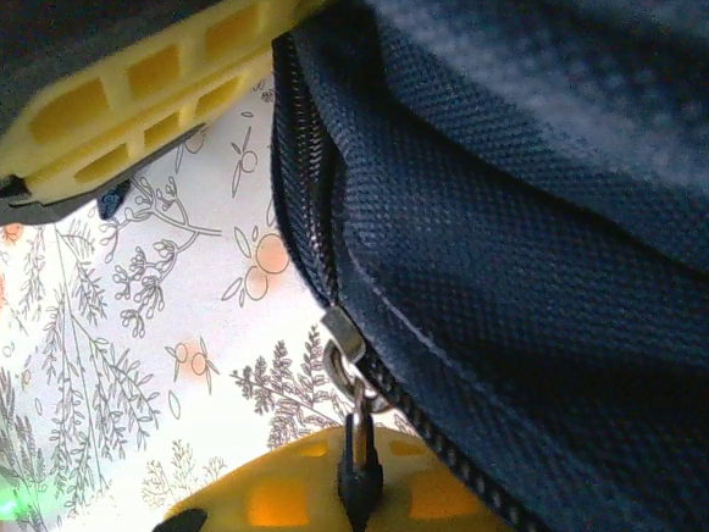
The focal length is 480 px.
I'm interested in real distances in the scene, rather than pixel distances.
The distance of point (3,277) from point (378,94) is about 23.3 cm.
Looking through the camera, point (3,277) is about 22.7 cm away.
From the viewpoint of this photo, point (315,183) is 8.9 cm away.
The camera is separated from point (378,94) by 7.4 cm.
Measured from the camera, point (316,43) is 7.8 cm away.
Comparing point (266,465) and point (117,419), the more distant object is point (117,419).
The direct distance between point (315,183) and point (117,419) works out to 12.9 cm.
